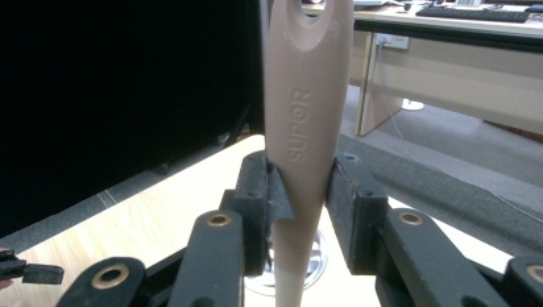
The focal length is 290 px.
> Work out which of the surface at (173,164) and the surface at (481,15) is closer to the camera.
The surface at (481,15)
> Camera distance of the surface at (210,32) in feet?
Roughly 4 feet
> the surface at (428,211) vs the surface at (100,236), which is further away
The surface at (428,211)
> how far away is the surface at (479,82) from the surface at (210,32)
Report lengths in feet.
Roughly 4 feet
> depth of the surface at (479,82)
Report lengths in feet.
Roughly 4 feet
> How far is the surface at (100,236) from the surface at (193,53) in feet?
Roughly 4 feet
